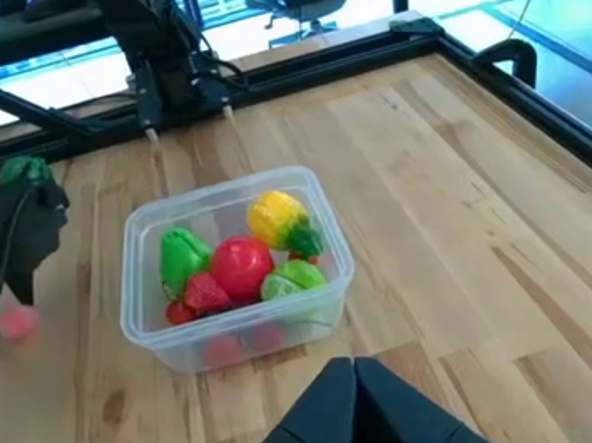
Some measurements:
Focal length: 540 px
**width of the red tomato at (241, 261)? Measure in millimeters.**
47 millimeters.

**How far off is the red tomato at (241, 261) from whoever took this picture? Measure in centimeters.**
43.3 centimeters.

